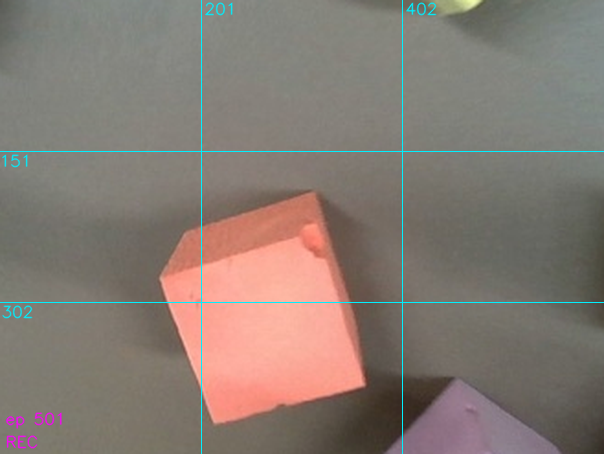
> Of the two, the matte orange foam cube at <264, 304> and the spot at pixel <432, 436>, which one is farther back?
spot at pixel <432, 436>
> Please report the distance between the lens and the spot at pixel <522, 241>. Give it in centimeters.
31.0
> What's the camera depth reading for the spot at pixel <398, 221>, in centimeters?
30.8
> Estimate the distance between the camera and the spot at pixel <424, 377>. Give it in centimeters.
32.7
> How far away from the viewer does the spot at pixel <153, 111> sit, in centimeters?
29.6
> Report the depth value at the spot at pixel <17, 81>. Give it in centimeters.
29.3
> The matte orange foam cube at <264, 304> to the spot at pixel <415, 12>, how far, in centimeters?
12.9
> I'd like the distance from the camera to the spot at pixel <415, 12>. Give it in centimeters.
28.6
